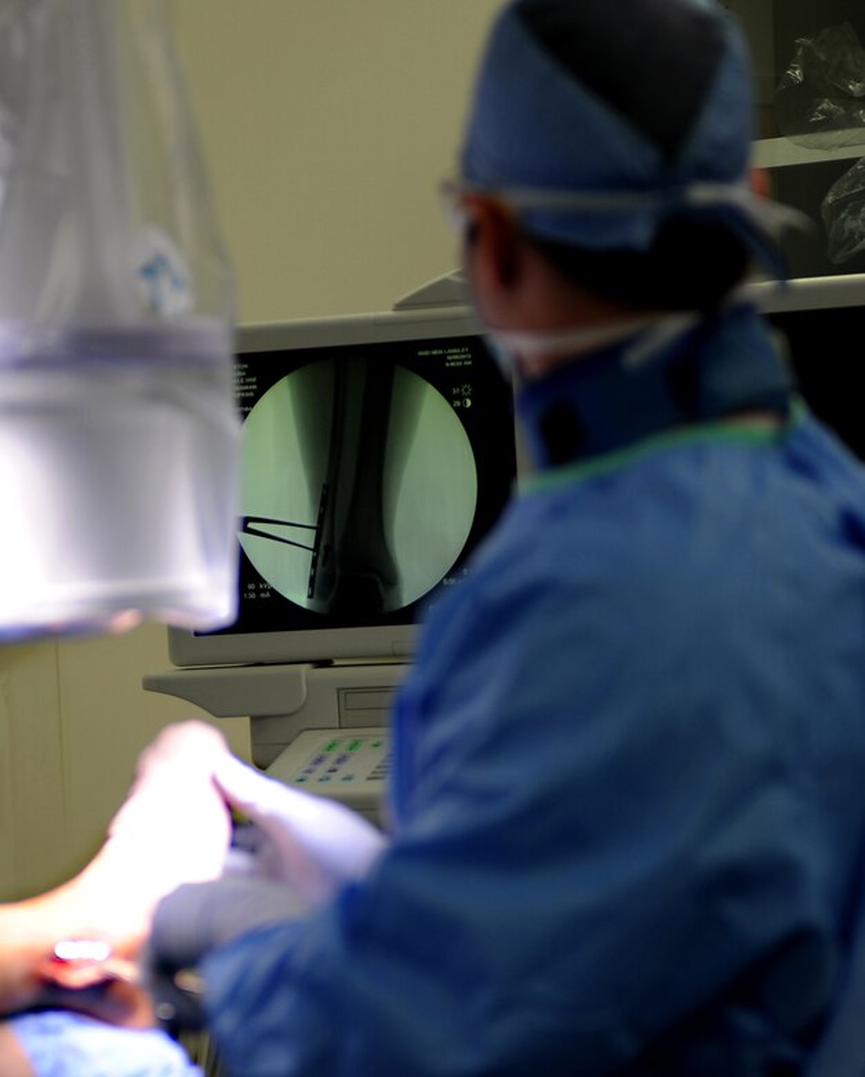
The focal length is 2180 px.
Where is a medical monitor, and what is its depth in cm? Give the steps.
Pixel: (359, 483)
Edge pixels: (279, 660), (436, 309)
Span in pixels = sqrt((436 - 279)^2 + (660 - 309)^2) = 385 px
Physical span: about 38.0 cm
Distance from the camera = focal length * physical span / span in pixels = 2180 * 38.0 / 385 = 215.2 cm
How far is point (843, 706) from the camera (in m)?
1.310
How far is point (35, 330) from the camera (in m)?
1.375
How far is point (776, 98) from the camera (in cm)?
277.4
